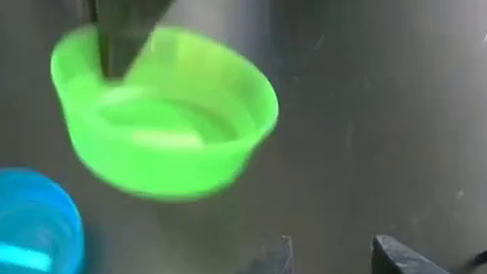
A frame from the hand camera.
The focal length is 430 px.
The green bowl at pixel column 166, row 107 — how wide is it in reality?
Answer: Close to 10.6 centimeters.
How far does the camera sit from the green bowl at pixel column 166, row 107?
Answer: The green bowl at pixel column 166, row 107 sits about 27.6 centimeters away.
